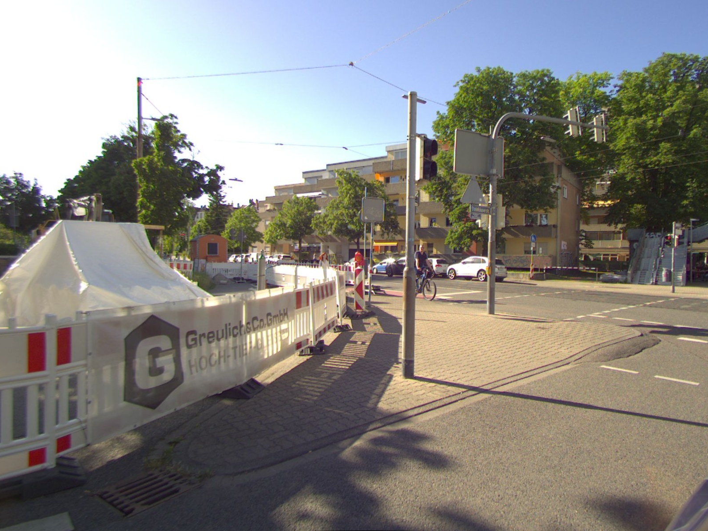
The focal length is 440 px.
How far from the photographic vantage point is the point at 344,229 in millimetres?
46380

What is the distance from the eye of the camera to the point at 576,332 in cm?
829

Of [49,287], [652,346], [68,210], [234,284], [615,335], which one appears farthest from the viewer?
[234,284]

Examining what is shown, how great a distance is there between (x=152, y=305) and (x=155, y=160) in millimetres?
10176

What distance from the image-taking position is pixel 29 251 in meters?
10.8

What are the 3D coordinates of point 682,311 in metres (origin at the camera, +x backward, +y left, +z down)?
(-12.20, -9.34, 1.25)

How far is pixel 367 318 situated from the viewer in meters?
10.4

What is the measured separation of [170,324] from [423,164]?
346cm

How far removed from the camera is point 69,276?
10655 mm

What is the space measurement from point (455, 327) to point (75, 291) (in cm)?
856

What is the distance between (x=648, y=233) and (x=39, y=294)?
42698mm

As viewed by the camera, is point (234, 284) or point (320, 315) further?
point (234, 284)

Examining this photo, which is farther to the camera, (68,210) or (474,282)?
(474,282)

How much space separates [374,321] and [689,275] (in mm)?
28049

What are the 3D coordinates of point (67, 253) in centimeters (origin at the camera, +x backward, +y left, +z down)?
(-1105, 703, -29)

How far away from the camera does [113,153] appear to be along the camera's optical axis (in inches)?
1449

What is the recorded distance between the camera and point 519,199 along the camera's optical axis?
3531 cm

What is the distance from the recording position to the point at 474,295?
1646 cm

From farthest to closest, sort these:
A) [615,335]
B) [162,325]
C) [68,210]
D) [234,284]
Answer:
[234,284], [68,210], [615,335], [162,325]

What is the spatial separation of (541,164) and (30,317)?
117 feet

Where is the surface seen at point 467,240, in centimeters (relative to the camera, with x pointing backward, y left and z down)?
(-3754, -979, -212)

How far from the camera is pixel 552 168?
39318 millimetres

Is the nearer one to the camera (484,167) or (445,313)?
(445,313)
